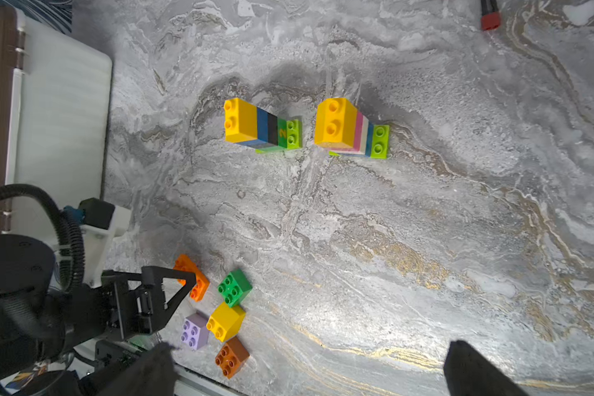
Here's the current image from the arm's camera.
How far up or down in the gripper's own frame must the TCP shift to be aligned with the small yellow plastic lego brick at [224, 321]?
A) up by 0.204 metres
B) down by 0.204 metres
B) down by 0.204 metres
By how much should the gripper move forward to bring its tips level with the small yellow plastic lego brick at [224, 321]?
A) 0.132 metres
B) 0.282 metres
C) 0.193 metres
C) 0.193 metres
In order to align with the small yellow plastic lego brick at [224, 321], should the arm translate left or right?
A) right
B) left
B) left
